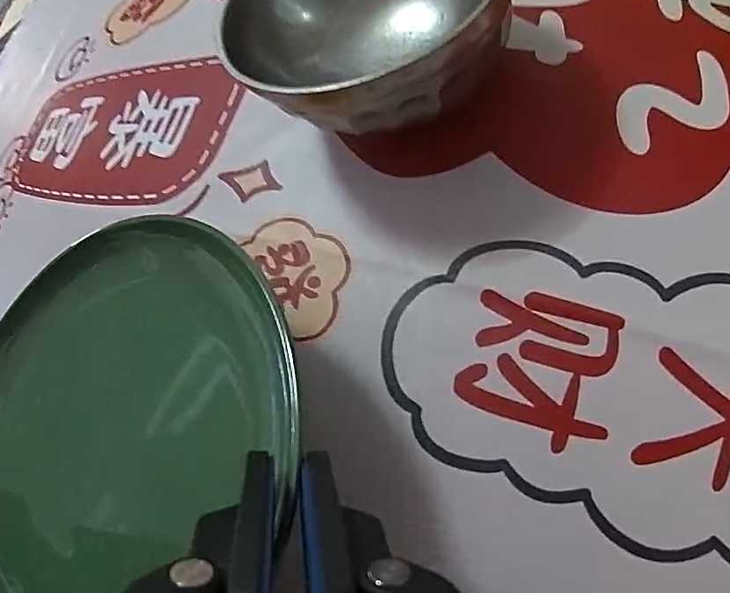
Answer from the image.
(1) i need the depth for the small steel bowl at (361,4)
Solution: 187mm
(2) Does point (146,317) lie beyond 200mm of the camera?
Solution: nope
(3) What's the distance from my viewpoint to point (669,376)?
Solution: 141mm
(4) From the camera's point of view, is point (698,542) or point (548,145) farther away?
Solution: point (548,145)
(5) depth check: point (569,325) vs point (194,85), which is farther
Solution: point (194,85)
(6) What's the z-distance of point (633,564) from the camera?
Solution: 128mm
